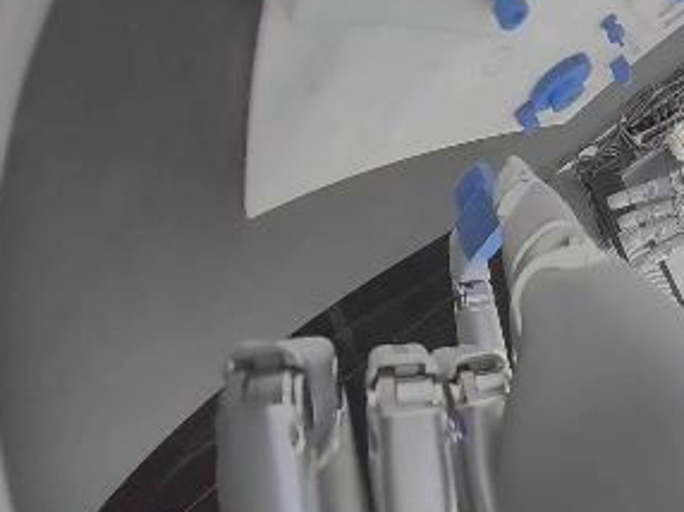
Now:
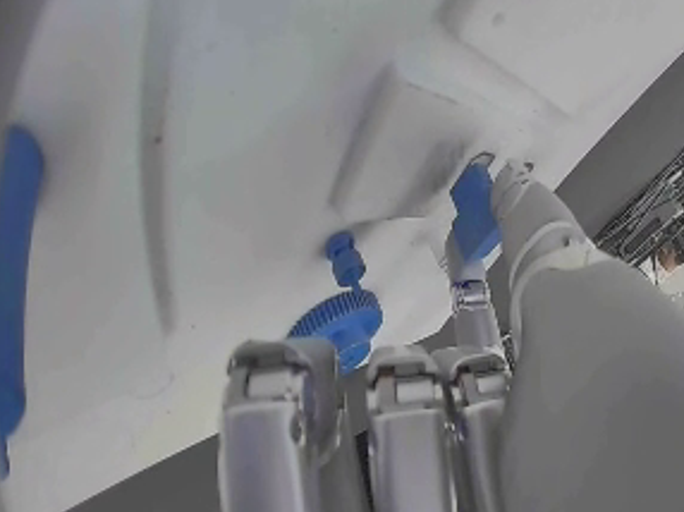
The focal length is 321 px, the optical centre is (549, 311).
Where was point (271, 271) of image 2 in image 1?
[586, 20]
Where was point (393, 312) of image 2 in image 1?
hidden
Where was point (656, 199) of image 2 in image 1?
out of view
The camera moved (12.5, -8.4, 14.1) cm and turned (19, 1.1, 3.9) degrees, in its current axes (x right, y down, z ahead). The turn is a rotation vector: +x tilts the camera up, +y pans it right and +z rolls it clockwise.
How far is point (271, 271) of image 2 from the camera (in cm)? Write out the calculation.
Match in image 1: (586, 20)
Lens distortion: too large to triangulate
Depth ≈ 10.0 cm
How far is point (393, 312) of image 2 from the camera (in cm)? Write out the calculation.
Match in image 1: hidden, so can't triangulate
Depth ≈ 22.1 cm
